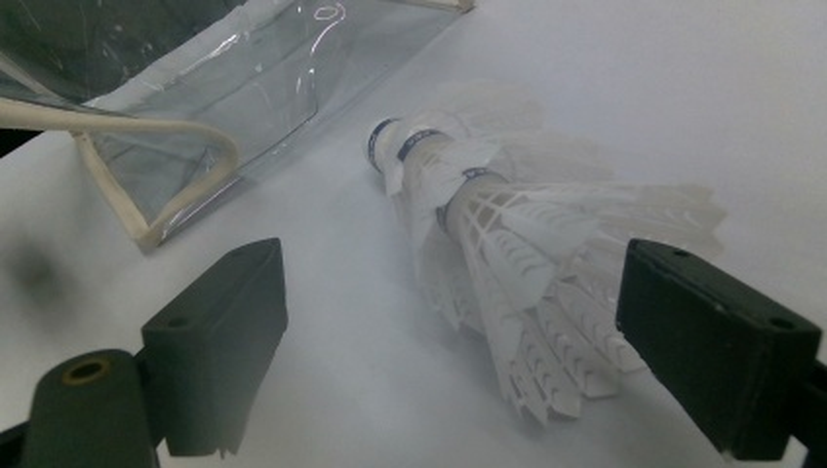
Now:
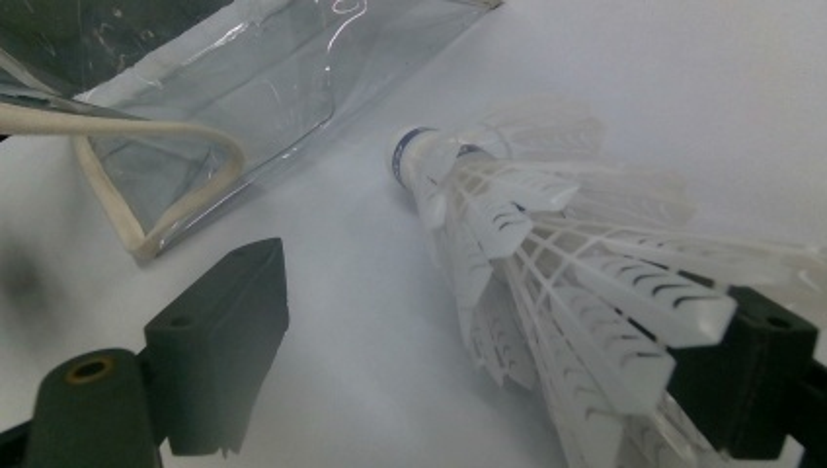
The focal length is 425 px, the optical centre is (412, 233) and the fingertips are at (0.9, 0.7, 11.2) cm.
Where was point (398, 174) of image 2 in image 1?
[373, 159]
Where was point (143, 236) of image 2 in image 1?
[147, 227]
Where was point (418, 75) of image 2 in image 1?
[395, 74]
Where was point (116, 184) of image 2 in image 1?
[120, 183]
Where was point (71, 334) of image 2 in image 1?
[83, 317]
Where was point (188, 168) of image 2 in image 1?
[186, 167]
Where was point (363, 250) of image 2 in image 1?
[345, 230]
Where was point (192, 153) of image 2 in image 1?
[190, 152]
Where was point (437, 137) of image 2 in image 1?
[403, 123]
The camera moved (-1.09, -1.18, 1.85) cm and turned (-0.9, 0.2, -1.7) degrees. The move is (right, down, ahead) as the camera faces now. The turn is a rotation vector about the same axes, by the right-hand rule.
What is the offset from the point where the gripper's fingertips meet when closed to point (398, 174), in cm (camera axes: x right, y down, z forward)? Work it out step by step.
Match in image 1: (373, 159)
Lens distortion: small
Corrected for the turn = (373, 159) rotated by (0.9, -0.2, 1.7) degrees = (374, 151)
Parallax in x = 374 - 398 = -24 px
Pixels from centre = 374 - 412 = -38 px
Depth = (focal length × move right - pixels from centre × move ahead) / parallax = (425 × (-1.09) - (-38) × 1.85) / (-24) = (-463.25 - (-70.3)) / (-24) = -392.95 / (-24) = 16.4 cm
Right of the camera = (x - centre x) × depth / focal length = (398 - 412) × 16.4 / 425 = -0.5 cm
Down from the camera = (y - centre y) × depth / focal length = (174 - 233) × 16.4 / 425 = -2.3 cm
From the fingertips = (right, down, depth) - fingertips = (-0.5, -2.3, 16.4) - (0.9, 0.7, 11.2) = (-1.4, -3.0, 5.2) cm
If I closed now, would that point be between the fingertips? no
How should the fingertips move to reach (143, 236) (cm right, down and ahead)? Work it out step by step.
Match in image 1: (147, 227)
Lens distortion: small
Corrected for the turn = (147, 227) rotated by (0.9, -0.2, 1.7) degrees = (145, 212)
Parallax in y = 212 - 236 = -24 px
Pixels from centre = 212 - 233 = -21 px
Depth = (focal length × move down - pixels from centre × move ahead) / parallax = (425 × (-1.18) - (-21) × 1.85) / (-24) = (-501.5 - (-38.85)) / (-24) = -462.65 / (-24) = 19.3 cm
Right of the camera = (x - centre x) × depth / focal length = (143 - 412) × 19.3 / 425 = -12.2 cm
Down from the camera = (y - centre y) × depth / focal length = (236 - 233) × 19.3 / 425 = 0.1 cm
From the fingertips = (right, down, depth) - fingertips = (-12.2, 0.1, 19.3) - (0.9, 0.7, 11.2) = (-13.1, -0.6, 8.1) cm
If I closed now, would that point be between the fingertips? no
